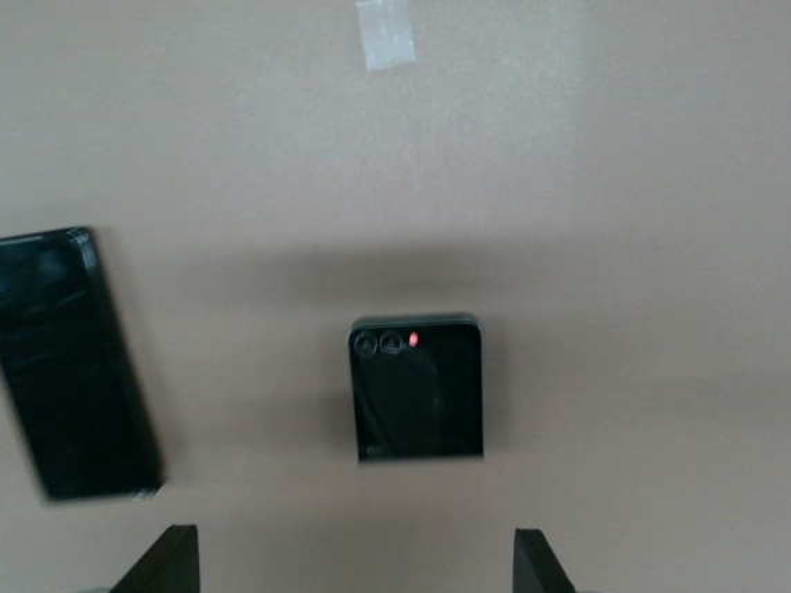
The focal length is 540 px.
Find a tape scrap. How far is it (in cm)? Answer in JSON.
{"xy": [387, 32], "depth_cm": 25.2}
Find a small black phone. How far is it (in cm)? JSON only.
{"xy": [419, 396], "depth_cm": 28.9}
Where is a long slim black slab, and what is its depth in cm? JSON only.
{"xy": [58, 365], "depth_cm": 29.9}
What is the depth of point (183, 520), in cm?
33.6
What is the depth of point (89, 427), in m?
0.309
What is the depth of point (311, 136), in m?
0.267
